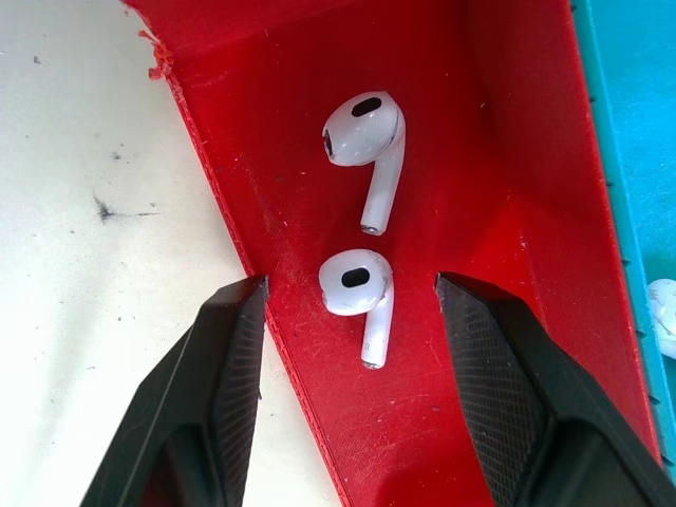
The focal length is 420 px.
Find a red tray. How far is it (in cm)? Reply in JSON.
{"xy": [501, 203], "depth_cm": 11.9}
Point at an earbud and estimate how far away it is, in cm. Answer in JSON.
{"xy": [355, 279], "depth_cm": 10.8}
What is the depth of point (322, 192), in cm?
11.2
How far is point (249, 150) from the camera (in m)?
0.11
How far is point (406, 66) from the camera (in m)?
0.11
